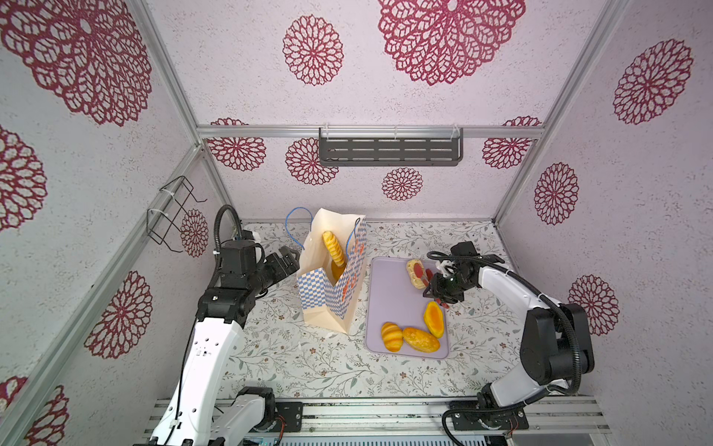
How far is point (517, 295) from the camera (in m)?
0.538
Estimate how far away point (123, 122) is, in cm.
66.8
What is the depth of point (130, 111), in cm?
68.9
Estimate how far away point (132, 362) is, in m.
0.701
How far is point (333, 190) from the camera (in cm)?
116.3
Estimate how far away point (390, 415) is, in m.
0.770
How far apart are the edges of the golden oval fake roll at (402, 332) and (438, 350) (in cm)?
11.6
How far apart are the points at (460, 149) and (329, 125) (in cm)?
44.9
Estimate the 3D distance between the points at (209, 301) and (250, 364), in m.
0.448
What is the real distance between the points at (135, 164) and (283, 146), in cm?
45.1
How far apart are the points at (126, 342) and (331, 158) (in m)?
0.831
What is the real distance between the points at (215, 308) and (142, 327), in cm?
42.2
